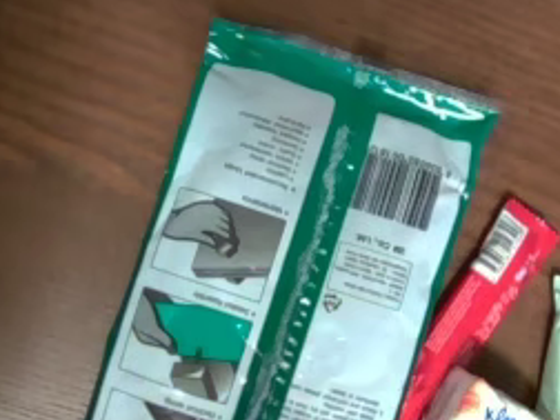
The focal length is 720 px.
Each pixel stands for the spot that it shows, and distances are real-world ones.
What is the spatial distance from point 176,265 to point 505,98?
0.590ft

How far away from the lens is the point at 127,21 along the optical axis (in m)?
0.340

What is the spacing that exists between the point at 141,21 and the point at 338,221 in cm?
13.2

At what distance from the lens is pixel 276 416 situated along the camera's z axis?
317 mm

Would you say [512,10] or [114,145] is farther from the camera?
[512,10]

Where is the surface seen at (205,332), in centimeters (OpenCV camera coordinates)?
(-3.3, 5.4, 31.7)

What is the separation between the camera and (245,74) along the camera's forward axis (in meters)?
0.331

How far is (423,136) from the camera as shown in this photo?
336 millimetres

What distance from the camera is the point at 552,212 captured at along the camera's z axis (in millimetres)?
360

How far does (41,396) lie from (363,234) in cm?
16.6

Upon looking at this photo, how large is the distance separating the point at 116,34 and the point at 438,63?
15.5 centimetres

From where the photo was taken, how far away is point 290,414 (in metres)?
0.318

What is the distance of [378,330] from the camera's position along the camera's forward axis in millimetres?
325

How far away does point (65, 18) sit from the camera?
1.102 ft

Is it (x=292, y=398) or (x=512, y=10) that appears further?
(x=512, y=10)

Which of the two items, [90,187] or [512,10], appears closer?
[90,187]

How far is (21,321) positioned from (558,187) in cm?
26.6

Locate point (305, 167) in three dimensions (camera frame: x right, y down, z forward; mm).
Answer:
(11, -19, 327)

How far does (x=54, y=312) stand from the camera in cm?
32.8

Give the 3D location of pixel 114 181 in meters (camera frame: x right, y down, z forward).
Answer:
(-0.077, -0.013, 0.335)

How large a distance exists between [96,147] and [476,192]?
183 mm
